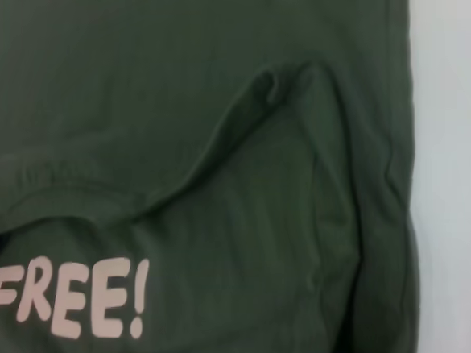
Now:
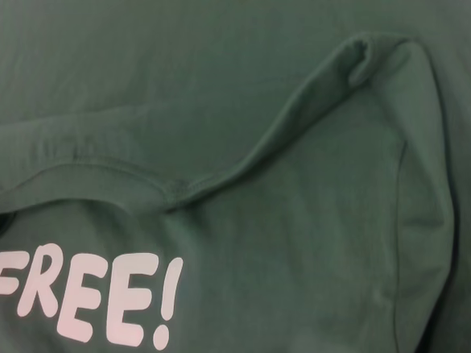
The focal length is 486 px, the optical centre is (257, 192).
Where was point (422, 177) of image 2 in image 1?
[329, 177]
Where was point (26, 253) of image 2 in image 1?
[21, 267]
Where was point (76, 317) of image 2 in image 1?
[66, 318]
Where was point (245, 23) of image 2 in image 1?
[186, 52]
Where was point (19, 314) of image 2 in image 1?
[19, 320]
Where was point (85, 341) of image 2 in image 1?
[75, 337]
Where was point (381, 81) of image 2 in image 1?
[295, 98]
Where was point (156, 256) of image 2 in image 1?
[128, 260]
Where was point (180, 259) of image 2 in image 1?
[147, 260]
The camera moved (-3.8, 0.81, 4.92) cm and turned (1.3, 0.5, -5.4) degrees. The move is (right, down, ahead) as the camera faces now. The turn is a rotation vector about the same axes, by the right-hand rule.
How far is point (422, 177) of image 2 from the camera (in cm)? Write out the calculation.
In image 1: (329, 177)
Lens distortion: small
With the camera's turn undone = (329, 177) rotated by (-1.3, -0.5, 5.4) degrees = (325, 195)
Parallax in x = 325 − 422 = -97 px
Pixels from centre = 325 − 257 = 68 px
Depth = (focal length × move right − pixels from centre × move ahead) ÷ parallax = (486 × (-3.8) − 68 × 4.92) ÷ (-97) = (-1846.8 − 334.56) ÷ (-97) = -2181.36 ÷ (-97) = 22.5 cm
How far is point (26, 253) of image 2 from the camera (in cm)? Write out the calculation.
In image 1: (21, 267)
Lens distortion: small
With the camera's turn undone = (21, 267) rotated by (-1.3, -0.5, 5.4) degrees = (8, 256)
Parallax in x = 8 − 26 = -18 px
Pixels from centre = 8 − 257 = -249 px
Depth = (focal length × move right − pixels from centre × move ahead) ÷ parallax = (486 × (-3.8) − (-249) × 4.92) ÷ (-18) = (-1846.8 − (-1225.08)) ÷ (-18) = -621.72 ÷ (-18) = 34.5 cm
